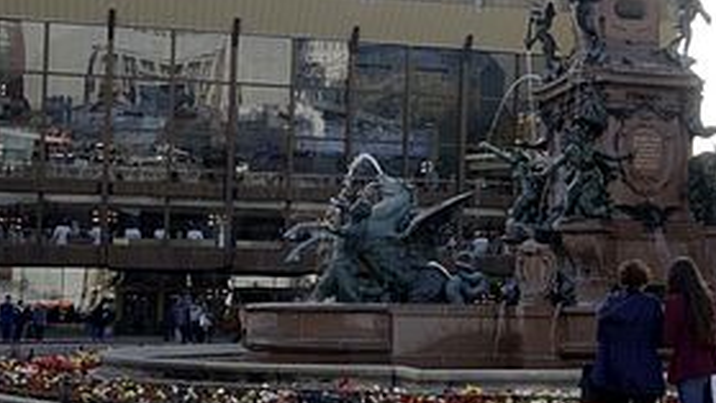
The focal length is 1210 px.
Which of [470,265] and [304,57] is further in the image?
[304,57]

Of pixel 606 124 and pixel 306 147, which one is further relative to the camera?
pixel 306 147

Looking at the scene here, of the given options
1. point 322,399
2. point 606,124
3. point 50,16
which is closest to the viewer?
point 322,399

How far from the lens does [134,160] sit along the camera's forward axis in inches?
2251

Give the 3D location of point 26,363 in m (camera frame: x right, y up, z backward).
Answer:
(-5.69, -2.78, -20.84)

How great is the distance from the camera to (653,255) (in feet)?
62.9

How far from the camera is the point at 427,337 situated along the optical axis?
18314mm

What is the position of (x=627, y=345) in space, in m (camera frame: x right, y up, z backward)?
(1.98, -1.06, -8.95)

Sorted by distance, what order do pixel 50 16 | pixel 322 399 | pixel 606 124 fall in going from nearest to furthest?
pixel 322 399, pixel 606 124, pixel 50 16

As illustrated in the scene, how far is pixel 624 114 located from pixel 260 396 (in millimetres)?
8518

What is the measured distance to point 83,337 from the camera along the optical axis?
164 ft

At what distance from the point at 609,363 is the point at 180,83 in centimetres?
5089

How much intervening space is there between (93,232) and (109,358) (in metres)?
35.7

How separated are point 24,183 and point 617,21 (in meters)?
39.9

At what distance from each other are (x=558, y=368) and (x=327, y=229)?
5.91 m

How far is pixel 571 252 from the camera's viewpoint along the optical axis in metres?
19.5

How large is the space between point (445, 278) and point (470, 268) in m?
1.01

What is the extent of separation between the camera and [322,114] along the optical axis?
60.4 metres

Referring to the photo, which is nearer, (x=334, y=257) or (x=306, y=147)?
(x=334, y=257)

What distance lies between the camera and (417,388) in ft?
53.4

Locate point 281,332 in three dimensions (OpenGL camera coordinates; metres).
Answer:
(-1.26, -2.14, -19.83)

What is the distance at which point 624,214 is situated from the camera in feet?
64.3

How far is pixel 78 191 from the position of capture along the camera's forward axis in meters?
55.8
